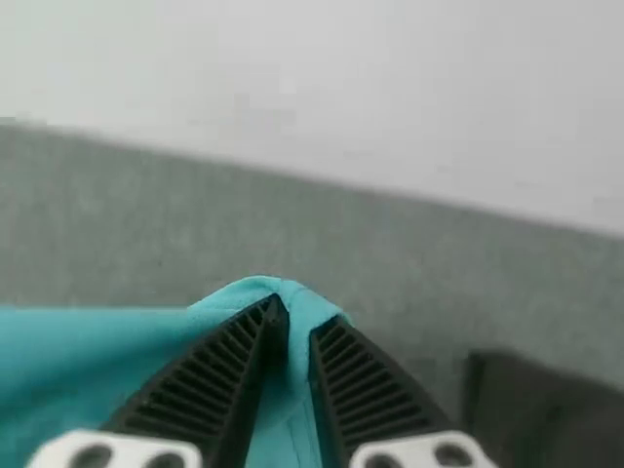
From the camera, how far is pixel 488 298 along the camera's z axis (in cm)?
47.6

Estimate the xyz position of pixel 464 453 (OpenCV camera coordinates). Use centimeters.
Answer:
(2.4, 3.7, 7.4)

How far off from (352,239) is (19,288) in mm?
340

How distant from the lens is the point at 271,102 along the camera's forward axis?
0.506 meters

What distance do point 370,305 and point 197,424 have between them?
0.381 m

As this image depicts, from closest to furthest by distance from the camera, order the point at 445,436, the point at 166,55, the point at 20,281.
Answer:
the point at 445,436 → the point at 20,281 → the point at 166,55

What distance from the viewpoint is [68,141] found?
55.4 centimetres

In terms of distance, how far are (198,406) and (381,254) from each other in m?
0.421

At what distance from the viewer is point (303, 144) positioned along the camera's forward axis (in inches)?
21.39

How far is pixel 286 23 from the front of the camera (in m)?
0.437

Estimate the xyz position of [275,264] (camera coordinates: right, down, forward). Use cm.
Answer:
(-5.0, 3.2, 47.3)

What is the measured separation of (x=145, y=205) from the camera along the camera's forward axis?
1.653ft

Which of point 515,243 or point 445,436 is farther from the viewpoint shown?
point 515,243

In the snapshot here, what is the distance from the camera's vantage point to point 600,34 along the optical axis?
0.402m

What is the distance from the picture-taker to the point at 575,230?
1.824 ft

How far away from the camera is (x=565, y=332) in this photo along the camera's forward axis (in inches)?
18.07

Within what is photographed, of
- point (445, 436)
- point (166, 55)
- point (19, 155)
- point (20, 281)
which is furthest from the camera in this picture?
point (19, 155)

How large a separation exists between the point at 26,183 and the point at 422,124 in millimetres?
458

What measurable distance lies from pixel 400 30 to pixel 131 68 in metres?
0.295

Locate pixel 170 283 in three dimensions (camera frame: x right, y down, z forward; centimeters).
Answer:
(-15.3, 4.9, 44.4)

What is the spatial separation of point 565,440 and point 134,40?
1.843 feet

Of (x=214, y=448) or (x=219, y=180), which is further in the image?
(x=219, y=180)

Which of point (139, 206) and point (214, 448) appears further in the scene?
point (139, 206)
